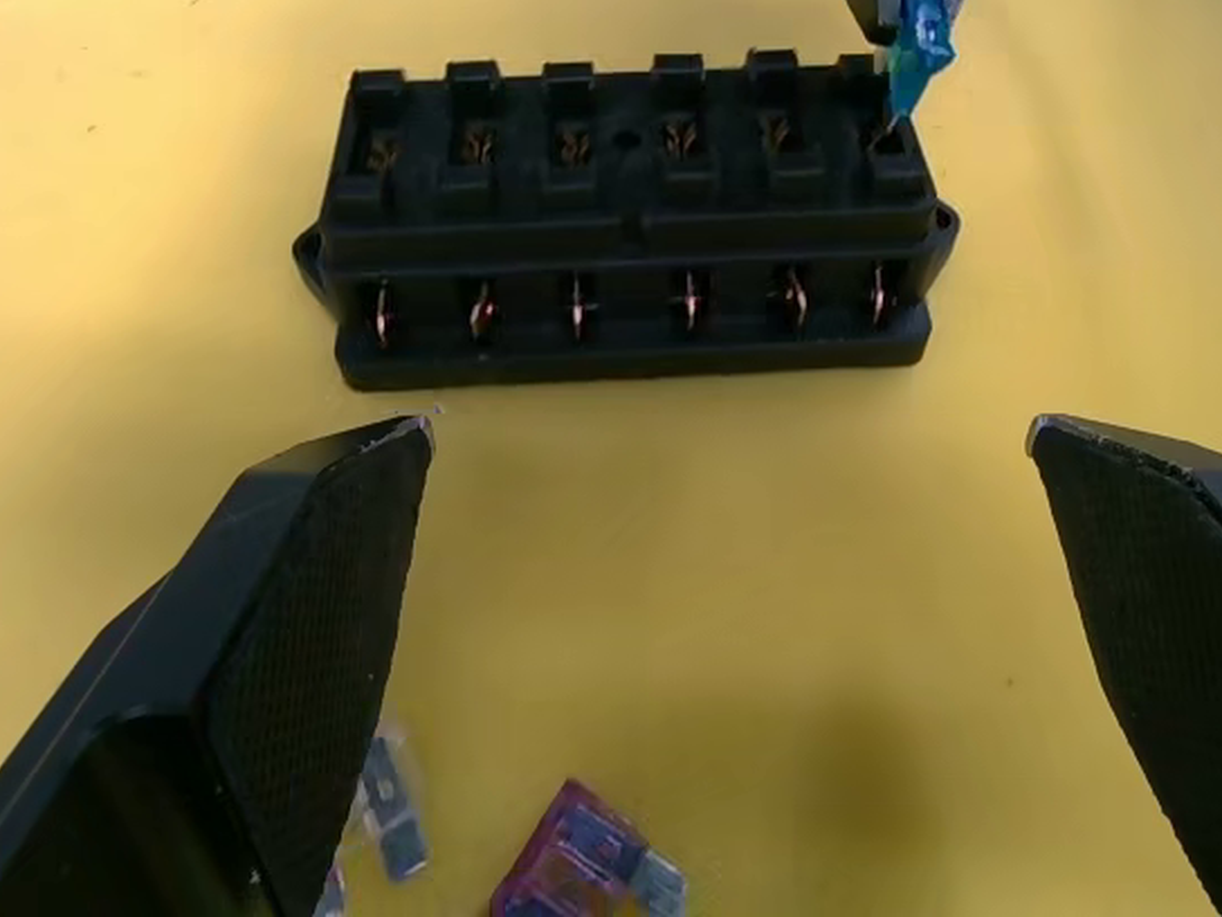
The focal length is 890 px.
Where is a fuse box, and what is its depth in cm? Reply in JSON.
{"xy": [627, 223], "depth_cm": 12.9}
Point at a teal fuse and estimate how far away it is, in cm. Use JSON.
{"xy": [913, 50], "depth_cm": 11.0}
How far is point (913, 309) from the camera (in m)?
0.14
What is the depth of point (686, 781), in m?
0.11
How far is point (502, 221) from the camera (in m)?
0.13
